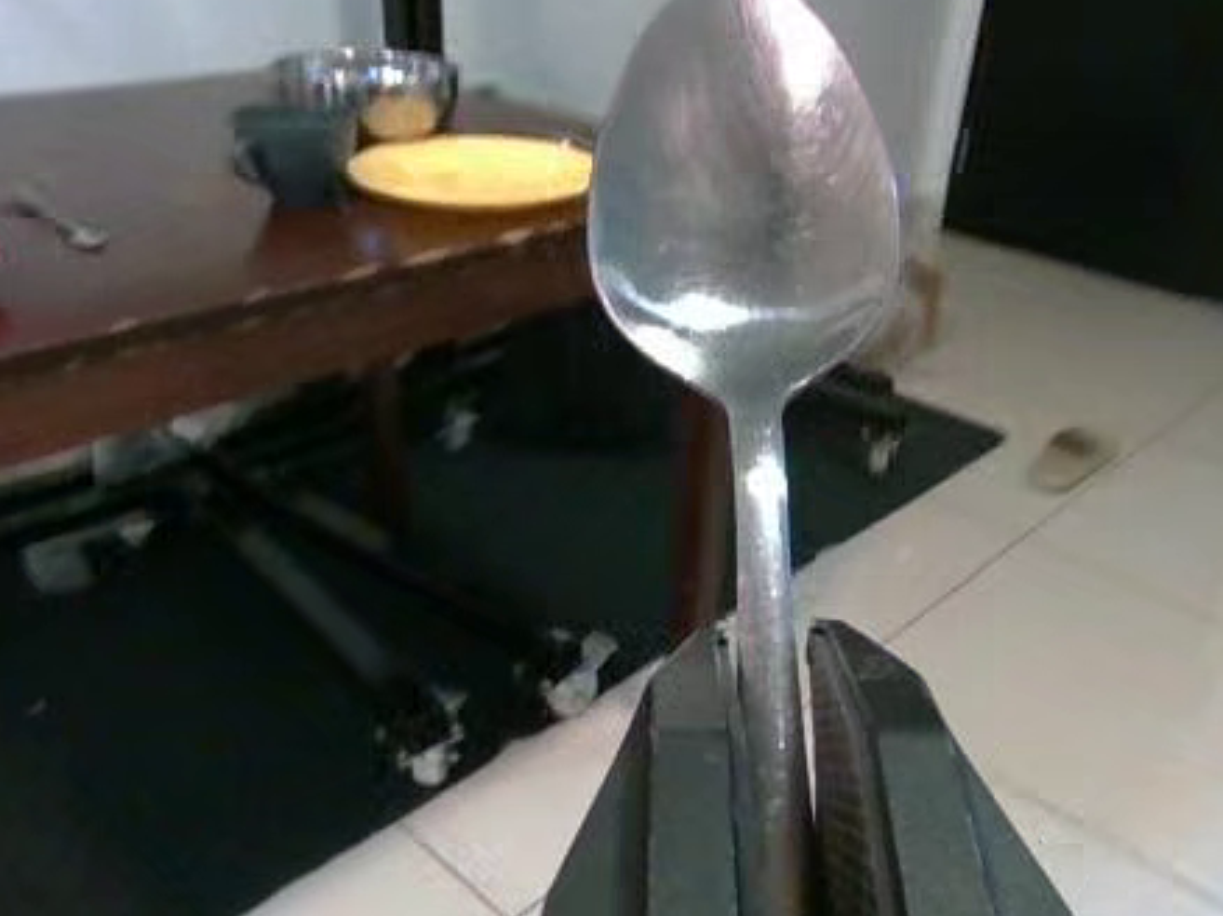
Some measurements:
Query: From this photo, how wide is the dark cup at column 291, row 152, in inches? Digits only.
Result: 3.1
Query: The metal bowl at column 397, row 90 is how far from the silver spoon at column 26, row 202, in inches? Digits only.
Result: 12.1
Query: how far away is the metal bowl at column 397, row 90 from the camera in this shot
(in inches) Digits only.
Result: 37.2
